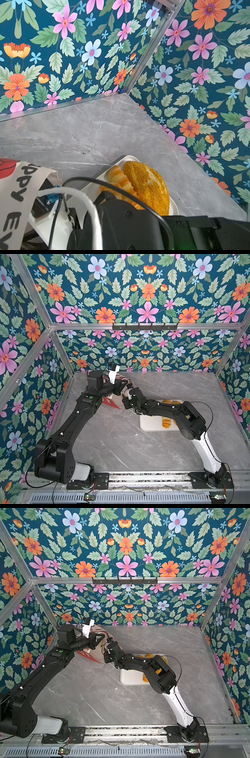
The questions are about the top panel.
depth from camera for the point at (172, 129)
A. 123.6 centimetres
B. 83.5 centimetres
B. 83.5 centimetres
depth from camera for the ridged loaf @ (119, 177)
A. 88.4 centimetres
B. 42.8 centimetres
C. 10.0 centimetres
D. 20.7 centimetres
B. 42.8 centimetres
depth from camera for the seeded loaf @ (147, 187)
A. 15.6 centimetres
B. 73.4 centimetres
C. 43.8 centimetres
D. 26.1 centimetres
C. 43.8 centimetres
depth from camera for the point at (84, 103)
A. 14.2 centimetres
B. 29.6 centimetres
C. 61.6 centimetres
C. 61.6 centimetres
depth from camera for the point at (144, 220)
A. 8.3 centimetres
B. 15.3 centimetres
A. 8.3 centimetres
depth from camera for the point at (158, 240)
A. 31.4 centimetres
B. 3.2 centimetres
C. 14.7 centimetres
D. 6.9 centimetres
D. 6.9 centimetres
